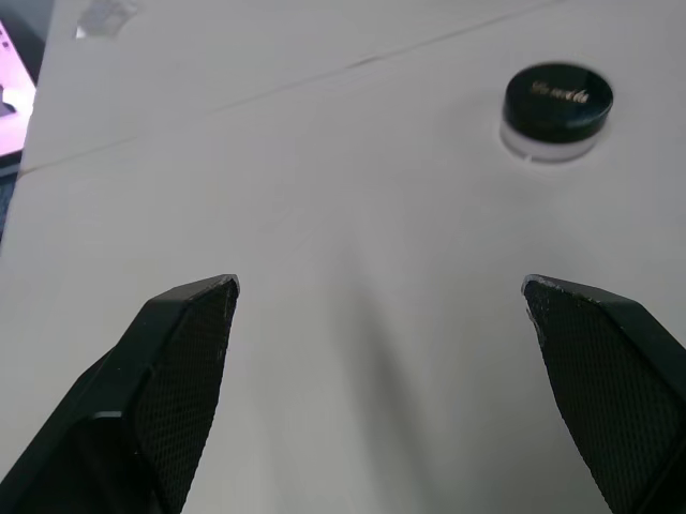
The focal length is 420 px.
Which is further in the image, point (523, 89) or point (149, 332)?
point (523, 89)

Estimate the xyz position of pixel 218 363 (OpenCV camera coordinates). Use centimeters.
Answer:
(-2.5, 2.2, 8.6)

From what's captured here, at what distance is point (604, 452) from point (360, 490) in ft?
0.392

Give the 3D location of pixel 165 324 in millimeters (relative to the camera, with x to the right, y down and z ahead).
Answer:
(-28, 11, 67)

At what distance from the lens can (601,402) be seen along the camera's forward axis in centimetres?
7.1

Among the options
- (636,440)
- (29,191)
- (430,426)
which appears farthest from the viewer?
(29,191)

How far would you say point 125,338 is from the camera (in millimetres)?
65

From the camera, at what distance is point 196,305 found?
75 mm

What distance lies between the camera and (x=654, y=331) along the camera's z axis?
67 millimetres

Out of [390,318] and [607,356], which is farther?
[390,318]

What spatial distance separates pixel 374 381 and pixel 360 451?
0.030 m

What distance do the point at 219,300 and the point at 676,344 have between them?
0.081 meters

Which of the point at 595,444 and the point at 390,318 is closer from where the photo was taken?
the point at 595,444

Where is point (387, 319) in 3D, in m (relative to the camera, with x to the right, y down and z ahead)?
(0.022, 0.032, 0.208)

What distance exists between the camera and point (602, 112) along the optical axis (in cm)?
21.8

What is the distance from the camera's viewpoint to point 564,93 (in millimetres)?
228

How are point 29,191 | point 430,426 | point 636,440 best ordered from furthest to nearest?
point 29,191 > point 430,426 > point 636,440

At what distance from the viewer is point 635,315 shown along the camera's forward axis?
0.070 meters

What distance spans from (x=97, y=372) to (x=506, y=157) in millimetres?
249

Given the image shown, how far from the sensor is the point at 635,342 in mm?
65

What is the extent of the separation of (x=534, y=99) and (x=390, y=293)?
0.439ft

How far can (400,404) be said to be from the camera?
0.604 feet
